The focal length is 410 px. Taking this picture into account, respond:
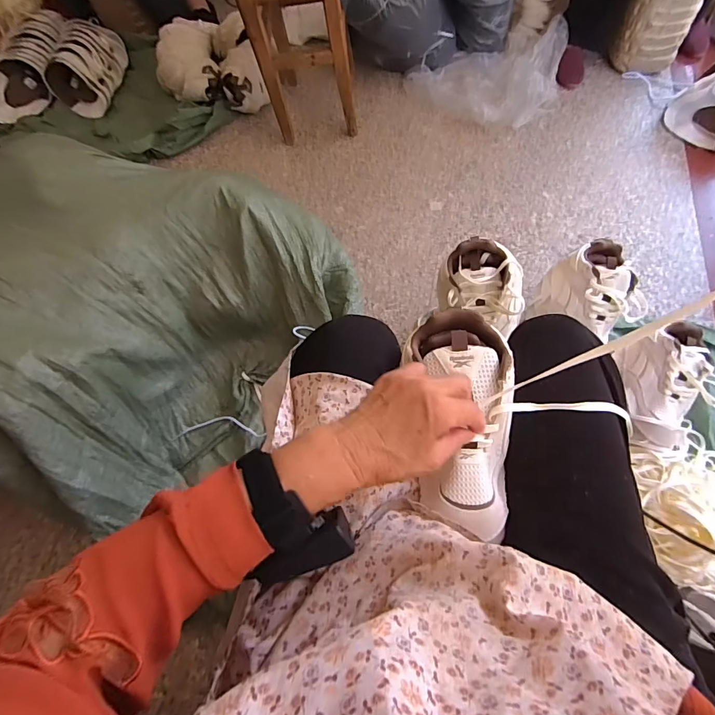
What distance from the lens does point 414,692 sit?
215 mm

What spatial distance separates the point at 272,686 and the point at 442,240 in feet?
3.026

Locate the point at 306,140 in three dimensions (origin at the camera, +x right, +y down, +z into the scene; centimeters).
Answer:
(-14.6, -63.9, 116.5)

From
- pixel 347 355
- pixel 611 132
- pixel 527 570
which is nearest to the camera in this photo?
pixel 527 570

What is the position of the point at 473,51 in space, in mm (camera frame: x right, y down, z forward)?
(377, -994, 1225)

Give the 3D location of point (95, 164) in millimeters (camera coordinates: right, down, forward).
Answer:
(-456, -343, 727)

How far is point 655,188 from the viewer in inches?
38.64

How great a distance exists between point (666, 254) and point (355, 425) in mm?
983

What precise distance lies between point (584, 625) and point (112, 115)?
64.95 inches

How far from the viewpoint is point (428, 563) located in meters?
0.321

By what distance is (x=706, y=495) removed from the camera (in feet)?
2.253

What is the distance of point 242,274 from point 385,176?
0.517 m

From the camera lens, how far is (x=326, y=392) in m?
0.424

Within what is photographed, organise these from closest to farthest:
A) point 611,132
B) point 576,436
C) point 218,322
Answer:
point 576,436, point 218,322, point 611,132

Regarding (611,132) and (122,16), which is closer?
(611,132)

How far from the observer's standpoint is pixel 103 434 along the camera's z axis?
715mm

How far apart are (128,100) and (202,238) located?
870 mm

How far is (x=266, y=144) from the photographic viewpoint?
118.0 cm

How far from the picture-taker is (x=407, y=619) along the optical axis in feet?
0.853

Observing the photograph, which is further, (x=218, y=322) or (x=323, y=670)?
(x=218, y=322)

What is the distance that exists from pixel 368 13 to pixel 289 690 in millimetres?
1327

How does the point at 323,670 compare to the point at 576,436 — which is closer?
the point at 323,670

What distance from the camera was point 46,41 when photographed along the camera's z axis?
1267 millimetres
